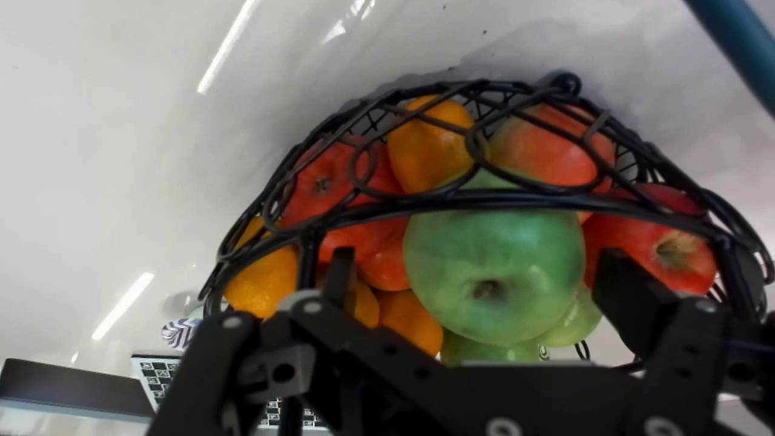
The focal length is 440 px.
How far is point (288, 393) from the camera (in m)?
0.117
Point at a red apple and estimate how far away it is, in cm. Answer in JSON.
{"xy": [678, 249], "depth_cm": 21.7}
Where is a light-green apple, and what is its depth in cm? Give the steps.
Position in the image: (494, 273)
Endpoints: (408, 279), (582, 276)
Apparent span = √((582 - 408)² + (279 - 276)²) = 174 px
Real span ≈ 6.5 cm
Depth = focal length · real span / apparent span = 440 · 6.5 / 174 = 16.4 cm
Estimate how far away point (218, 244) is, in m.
0.402
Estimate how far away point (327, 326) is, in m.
0.107
